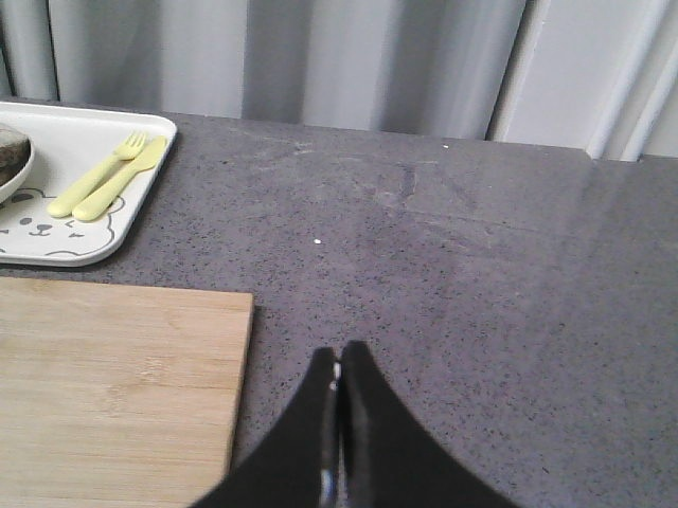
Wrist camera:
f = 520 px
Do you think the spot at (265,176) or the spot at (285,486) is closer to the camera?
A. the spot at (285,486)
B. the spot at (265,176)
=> A. the spot at (285,486)
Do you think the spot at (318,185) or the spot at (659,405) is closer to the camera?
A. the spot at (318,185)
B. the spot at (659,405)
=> B. the spot at (659,405)
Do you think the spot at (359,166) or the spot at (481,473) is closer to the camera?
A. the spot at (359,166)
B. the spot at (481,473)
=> B. the spot at (481,473)
